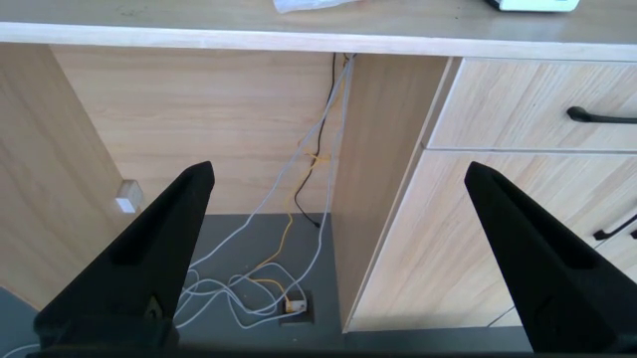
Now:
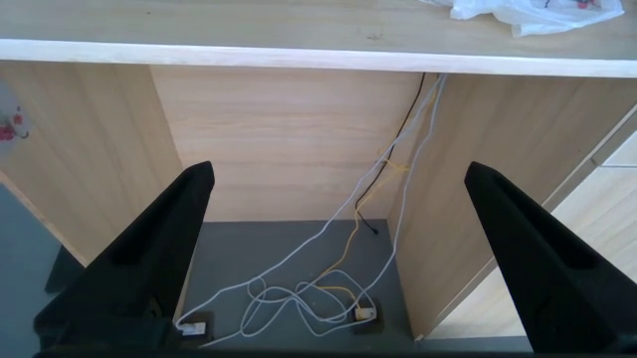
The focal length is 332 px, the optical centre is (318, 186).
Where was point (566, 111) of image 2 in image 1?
[409, 95]
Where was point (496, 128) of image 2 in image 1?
[378, 116]
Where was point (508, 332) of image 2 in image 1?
[430, 326]
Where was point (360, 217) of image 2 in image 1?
[300, 210]
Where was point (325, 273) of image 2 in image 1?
[261, 266]
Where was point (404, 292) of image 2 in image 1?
[337, 286]
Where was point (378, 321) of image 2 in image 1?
[308, 314]
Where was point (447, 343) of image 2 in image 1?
[370, 337]
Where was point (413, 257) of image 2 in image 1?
[341, 250]
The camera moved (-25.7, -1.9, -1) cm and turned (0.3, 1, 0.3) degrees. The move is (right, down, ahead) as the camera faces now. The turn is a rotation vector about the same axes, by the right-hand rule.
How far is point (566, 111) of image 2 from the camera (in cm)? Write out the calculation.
In image 1: (409, 95)
Lens distortion: small
Corrected for the turn = (409, 95) rotated by (-0.3, -1, -0.3) degrees = (402, 97)
Disparity in x = 402 - 566 = -164 px
Pixels from centre = 402 - 318 = 84 px
Depth = (focal length * move right - pixels from centre * move ahead) / disparity = (332 * (-25.7) - 84 * (-1)) / (-164) = (-8532.4 - (-84)) / (-164) = -8448.4 / (-164) = 51.5 cm
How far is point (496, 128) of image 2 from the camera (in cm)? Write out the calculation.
In image 1: (378, 116)
Lens distortion: small
Corrected for the turn = (378, 116) rotated by (-0.3, -1, -0.3) degrees = (372, 118)
Disparity in x = 372 - 496 = -124 px
Pixels from centre = 372 - 318 = 54 px
Depth = (focal length * move right - pixels from centre * move ahead) / disparity = (332 * (-25.7) - 54 * (-1)) / (-124) = (-8532.4 - (-54)) / (-124) = -8478.4 / (-124) = 68.4 cm
